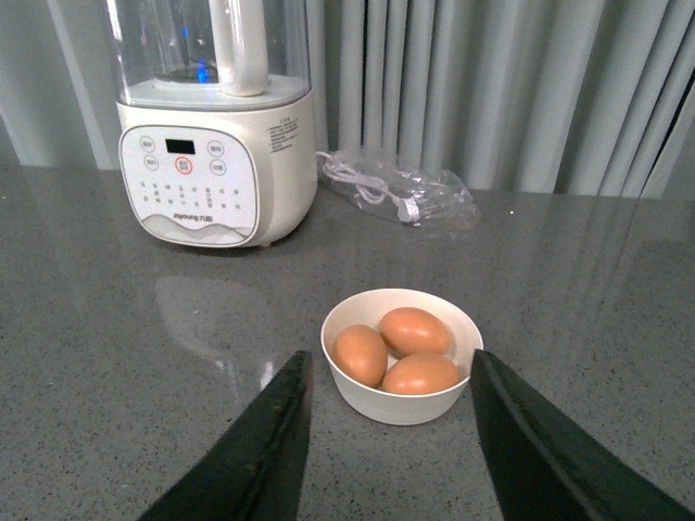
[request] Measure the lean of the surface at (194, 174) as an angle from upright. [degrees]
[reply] 1°
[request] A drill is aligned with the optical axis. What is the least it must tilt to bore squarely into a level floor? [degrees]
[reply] 60°
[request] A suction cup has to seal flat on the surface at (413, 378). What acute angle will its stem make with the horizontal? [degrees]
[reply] 71°
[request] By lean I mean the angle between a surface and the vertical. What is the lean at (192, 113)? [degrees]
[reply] 32°
